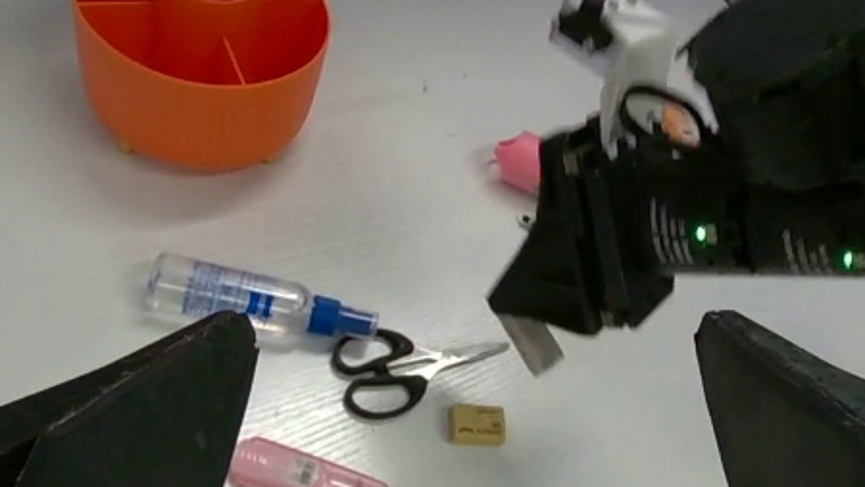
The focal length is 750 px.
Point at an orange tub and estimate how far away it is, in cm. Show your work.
Pixel: (200, 29)
Opposite edges: (79, 48), (325, 48)
Span in the image = 325 - 79 = 246 px
Actual span ~ 13.9 cm
Distance = focal length * actual span / span in the image = 750 * 13.9 / 246 = 42.4 cm
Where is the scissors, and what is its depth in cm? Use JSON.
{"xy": [406, 368], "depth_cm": 46.3}
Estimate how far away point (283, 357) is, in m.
0.439
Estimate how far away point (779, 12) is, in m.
0.255
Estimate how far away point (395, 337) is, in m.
0.468
